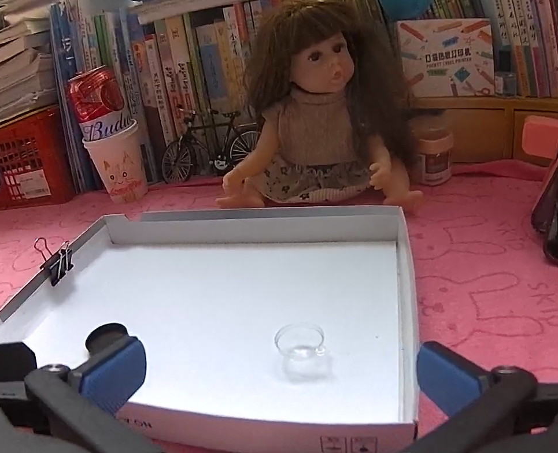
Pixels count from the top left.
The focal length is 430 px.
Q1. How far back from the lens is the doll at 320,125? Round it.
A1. approx. 46 cm

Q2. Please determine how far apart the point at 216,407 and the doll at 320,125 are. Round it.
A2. approx. 32 cm

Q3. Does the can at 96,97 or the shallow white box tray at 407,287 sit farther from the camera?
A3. the can

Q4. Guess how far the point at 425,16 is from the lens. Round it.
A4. approx. 48 cm

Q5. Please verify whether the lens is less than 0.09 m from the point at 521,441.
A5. yes

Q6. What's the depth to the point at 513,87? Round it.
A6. approx. 47 cm

